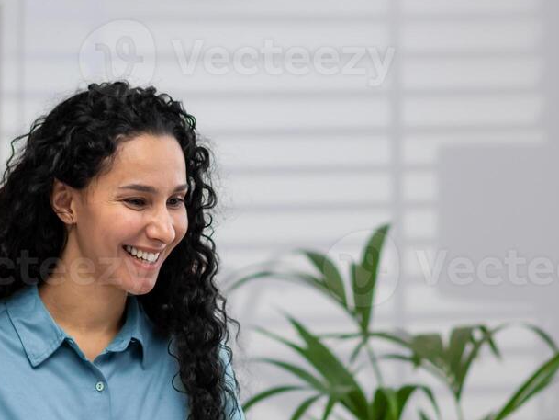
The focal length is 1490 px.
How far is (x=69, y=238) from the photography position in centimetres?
216

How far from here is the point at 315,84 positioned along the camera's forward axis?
3594mm

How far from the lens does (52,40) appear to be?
3.36 m

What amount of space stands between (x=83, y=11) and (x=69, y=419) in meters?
1.56

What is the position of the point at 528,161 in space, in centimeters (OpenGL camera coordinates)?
(61, 12, -373)

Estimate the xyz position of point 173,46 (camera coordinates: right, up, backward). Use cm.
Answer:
(-25, 38, -348)

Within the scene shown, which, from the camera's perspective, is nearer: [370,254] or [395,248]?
[370,254]

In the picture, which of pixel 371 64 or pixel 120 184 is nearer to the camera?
pixel 120 184

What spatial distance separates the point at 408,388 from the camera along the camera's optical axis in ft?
9.69

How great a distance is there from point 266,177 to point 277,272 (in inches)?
8.9

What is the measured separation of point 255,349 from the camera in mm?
3506

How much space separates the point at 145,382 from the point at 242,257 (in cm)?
140

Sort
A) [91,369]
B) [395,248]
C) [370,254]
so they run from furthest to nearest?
[395,248] > [370,254] > [91,369]

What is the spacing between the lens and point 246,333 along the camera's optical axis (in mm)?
3507

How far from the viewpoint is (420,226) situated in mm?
3650

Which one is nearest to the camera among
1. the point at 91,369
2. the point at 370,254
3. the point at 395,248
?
the point at 91,369

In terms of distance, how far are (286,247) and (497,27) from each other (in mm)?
763

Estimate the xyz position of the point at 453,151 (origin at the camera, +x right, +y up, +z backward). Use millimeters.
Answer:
(424, 142, -3687)

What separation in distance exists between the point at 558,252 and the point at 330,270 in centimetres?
85

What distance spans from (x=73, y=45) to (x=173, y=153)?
133 cm

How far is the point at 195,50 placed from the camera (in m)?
3.50

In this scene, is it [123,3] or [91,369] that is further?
[123,3]

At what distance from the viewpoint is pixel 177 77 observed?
3.48m
